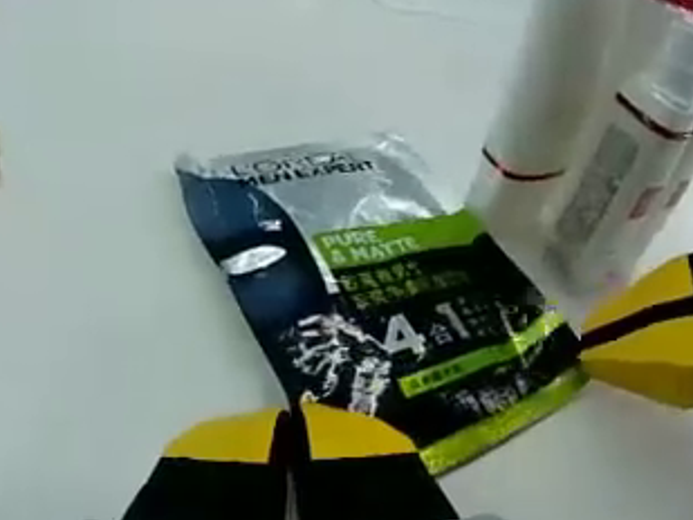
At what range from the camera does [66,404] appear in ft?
0.385

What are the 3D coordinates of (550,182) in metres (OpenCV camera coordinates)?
(0.087, -0.030, 0.185)

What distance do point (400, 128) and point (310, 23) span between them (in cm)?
16.6

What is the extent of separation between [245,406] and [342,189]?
103mm

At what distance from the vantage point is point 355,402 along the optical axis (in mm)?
135

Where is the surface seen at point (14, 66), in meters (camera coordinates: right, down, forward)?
(-0.223, -0.126, 0.241)

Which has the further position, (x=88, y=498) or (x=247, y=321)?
(x=247, y=321)

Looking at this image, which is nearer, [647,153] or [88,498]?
[88,498]

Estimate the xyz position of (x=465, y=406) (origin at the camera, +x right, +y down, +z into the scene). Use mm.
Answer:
(38, 46, 140)

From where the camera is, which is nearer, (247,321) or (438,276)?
(247,321)

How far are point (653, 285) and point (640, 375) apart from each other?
33 millimetres

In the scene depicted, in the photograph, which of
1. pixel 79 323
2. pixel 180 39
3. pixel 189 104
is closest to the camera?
pixel 79 323

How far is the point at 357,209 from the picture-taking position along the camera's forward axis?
19.2 cm

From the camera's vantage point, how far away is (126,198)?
0.590 ft

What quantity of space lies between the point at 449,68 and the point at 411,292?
0.775ft

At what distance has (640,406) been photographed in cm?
15.5

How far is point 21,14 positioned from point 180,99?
24.3cm

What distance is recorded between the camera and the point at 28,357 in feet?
0.404

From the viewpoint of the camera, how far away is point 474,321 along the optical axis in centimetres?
16.3

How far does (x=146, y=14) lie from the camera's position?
12.85 inches

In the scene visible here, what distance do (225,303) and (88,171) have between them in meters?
0.096

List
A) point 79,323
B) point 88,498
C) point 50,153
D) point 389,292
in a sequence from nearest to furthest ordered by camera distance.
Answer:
point 88,498 < point 79,323 < point 389,292 < point 50,153

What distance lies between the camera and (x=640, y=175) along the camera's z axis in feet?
0.478
